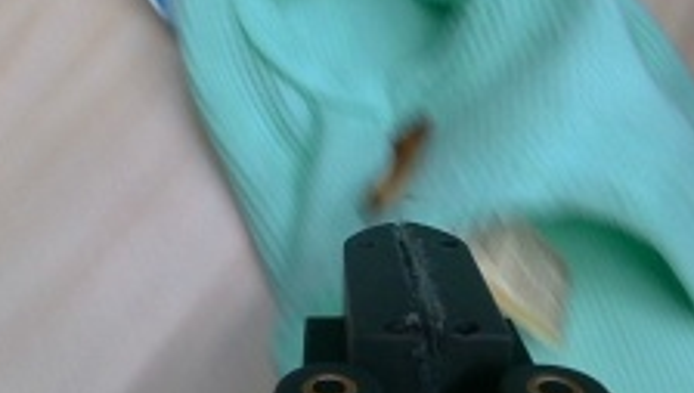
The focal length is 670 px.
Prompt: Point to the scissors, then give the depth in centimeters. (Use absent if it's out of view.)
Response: absent

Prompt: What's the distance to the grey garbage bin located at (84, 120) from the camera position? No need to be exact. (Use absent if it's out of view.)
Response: absent

